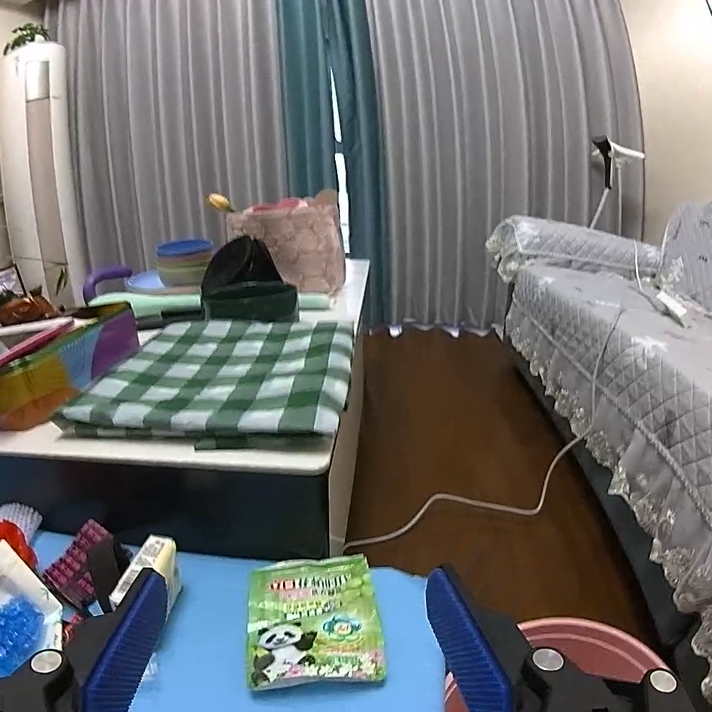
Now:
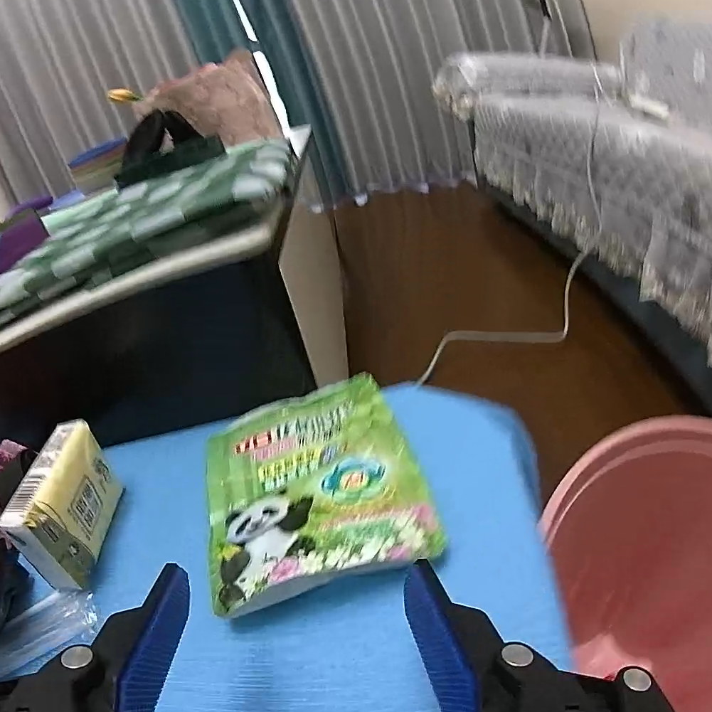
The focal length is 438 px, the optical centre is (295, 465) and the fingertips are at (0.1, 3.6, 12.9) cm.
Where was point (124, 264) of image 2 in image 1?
[224, 441]
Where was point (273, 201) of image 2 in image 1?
[336, 428]
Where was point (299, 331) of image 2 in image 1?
[328, 518]
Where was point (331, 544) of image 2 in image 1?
[323, 662]
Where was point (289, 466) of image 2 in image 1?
[303, 607]
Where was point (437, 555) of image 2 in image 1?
[379, 680]
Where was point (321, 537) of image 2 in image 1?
[318, 657]
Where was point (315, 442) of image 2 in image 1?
[322, 596]
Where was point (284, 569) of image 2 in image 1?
[295, 671]
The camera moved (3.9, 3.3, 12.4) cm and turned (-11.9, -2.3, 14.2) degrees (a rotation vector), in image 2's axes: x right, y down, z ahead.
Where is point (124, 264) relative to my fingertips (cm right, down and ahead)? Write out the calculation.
In image 1: (224, 441)
Lens distortion: too large to triangulate
Estimated depth ≈ 20.2 cm
Right of the camera ≈ -9.1 cm
Down from the camera ≈ -10.7 cm
Offset = (right, down, depth) - fingertips = (-9.1, -10.7, 20.2) - (0.1, 3.6, 12.9) = (-9.2, -14.3, 7.3) cm
Would the fingertips close on that exact spot? no
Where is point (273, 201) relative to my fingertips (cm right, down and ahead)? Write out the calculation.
In image 1: (336, 428)
Lens distortion: too large to triangulate
Estimated depth ≈ 19.8 cm
Right of the camera ≈ -1.2 cm
Down from the camera ≈ -13.8 cm
Offset = (right, down, depth) - fingertips = (-1.2, -13.8, 19.8) - (0.1, 3.6, 12.9) = (-1.3, -17.4, 6.9) cm
Would the fingertips close on that exact spot? no
